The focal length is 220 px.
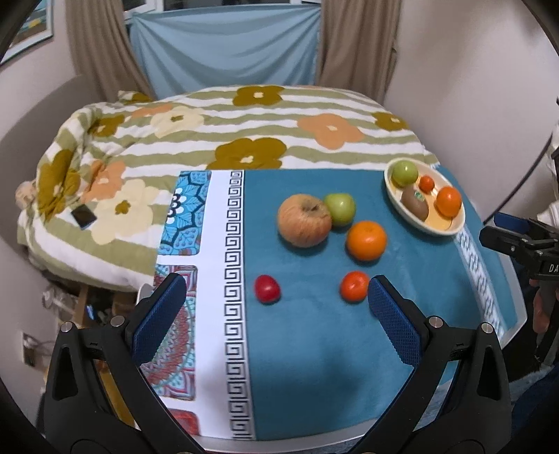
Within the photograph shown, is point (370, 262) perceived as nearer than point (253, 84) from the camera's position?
Yes

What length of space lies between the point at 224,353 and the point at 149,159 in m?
0.770

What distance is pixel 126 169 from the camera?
68.4cm

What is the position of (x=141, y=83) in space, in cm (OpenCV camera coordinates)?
(-96.1, -92.3, 108.4)

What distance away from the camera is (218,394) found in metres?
0.172

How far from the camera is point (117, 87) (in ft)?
3.379

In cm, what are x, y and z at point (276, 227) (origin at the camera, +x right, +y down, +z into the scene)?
(-0.2, 2.0, 32.2)

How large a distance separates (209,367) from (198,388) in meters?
0.032

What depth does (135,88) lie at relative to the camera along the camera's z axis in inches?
43.23

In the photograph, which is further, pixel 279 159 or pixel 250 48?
pixel 250 48

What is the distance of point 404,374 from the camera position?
0.598 feet

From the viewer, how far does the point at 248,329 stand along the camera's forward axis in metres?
0.228

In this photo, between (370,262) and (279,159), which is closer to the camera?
(370,262)

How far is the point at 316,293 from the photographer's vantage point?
0.262 metres

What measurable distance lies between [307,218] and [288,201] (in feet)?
0.122

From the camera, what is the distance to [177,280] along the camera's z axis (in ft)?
0.314

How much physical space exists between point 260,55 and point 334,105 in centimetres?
69.8

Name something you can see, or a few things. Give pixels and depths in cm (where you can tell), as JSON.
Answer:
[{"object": "dark phone", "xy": [84, 217]}, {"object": "small table", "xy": [314, 444]}, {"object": "flowered striped blanket", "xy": [245, 140], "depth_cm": 77.1}, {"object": "plate", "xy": [451, 229], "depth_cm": 30.8}, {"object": "tangerine", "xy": [354, 286], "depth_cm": 23.9}]
